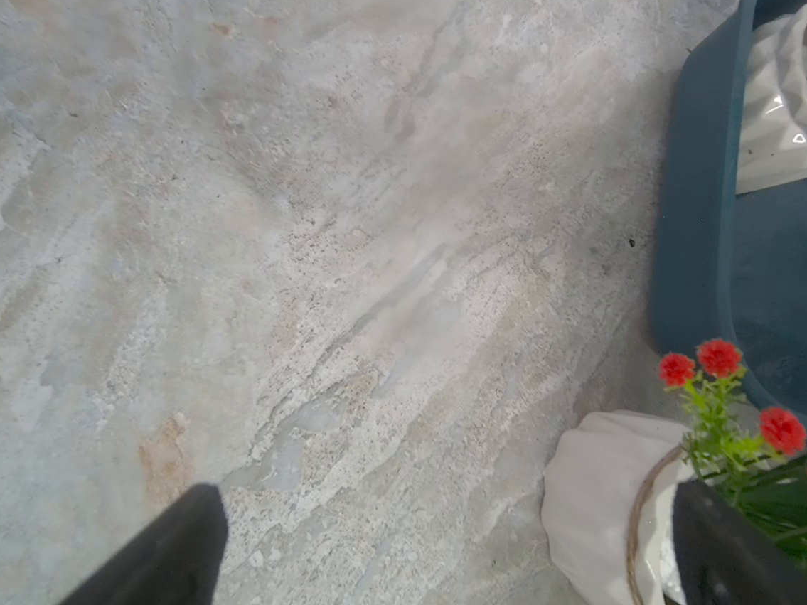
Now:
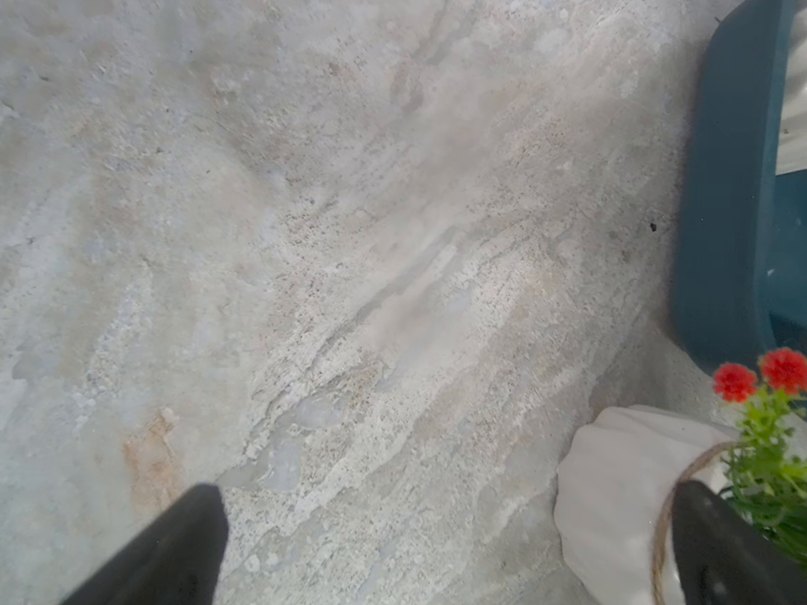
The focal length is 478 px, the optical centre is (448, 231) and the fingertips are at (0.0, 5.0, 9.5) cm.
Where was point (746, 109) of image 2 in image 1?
[710, 133]
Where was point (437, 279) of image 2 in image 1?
[428, 292]
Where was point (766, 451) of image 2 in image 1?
[714, 434]
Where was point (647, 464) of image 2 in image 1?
[624, 461]
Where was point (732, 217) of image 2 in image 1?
[700, 231]
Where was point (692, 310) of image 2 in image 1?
[667, 319]
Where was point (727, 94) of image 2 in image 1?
[694, 119]
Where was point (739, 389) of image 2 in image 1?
[678, 374]
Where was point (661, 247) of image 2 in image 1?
[639, 262]
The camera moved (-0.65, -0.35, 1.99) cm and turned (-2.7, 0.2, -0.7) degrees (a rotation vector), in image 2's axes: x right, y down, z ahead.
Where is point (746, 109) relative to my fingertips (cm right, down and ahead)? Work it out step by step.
Match in image 1: (710, 133)
Lens distortion: small
With the camera's turn undone = (710, 133) rotated by (2.7, -0.2, 0.7) degrees = (712, 113)
Parallax in x = 712 − 746 = -34 px
Pixels from centre = 712 − 448 = 264 px
Depth = (focal length × move right − pixels from centre × move ahead) / parallax = (478 × (-0.65) − 264 × 1.99) / (-34) = (-310.7 − 525.36) / (-34) = -836.06 / (-34) = 24.6 cm
Right of the camera ≈ 15.4 cm
Down from the camera ≈ -5.9 cm
From the fingertips = (right, down, depth) − fingertips = (15.4, -5.9, 24.6) − (0.0, 5.0, 9.5) = (15.4, -10.9, 15.1) cm
Between the fingers? no
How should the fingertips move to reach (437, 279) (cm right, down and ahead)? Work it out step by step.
Match in image 1: (428, 292)
Lens distortion: small
With the camera's turn undone = (428, 292) rotated by (2.7, -0.2, 0.7) degrees = (426, 269)
Parallax in x = 426 − 437 = -11 px
Pixels from centre = 426 − 448 = -22 px
Depth = (focal length × move right − pixels from centre × move ahead) / parallax = (478 × (-0.65) − (-22) × 1.99) / (-11) = (-310.7 − (-43.78)) / (-11) = -266.92 / (-11) = 24.3 cm
Right of the camera = (x − centre x) × depth / focal length = (437 − 448) × 24.3 / 478 = -0.6 cm
Down from the camera = (y − centre y) × depth / focal length = (279 − 231) × 24.3 / 478 = 2.4 cm
From the fingertips = (right, down, depth) − fingertips = (-0.6, 2.4, 24.3) − (0.0, 5.0, 9.5) = (-0.6, -2.6, 14.8) cm
Between the fingers? no
